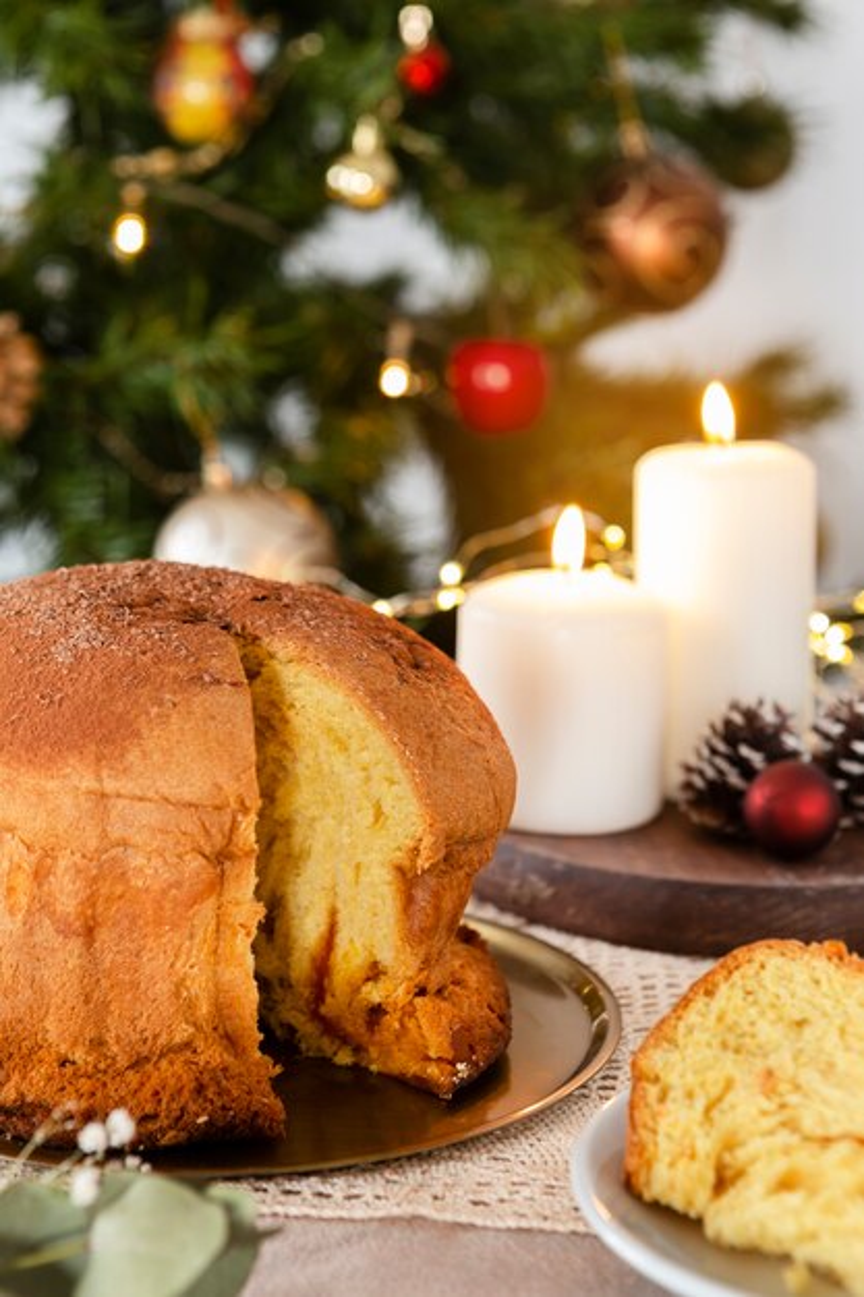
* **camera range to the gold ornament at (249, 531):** 1517 mm
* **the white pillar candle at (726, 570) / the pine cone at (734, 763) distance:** 91 mm
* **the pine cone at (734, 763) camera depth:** 1104 mm
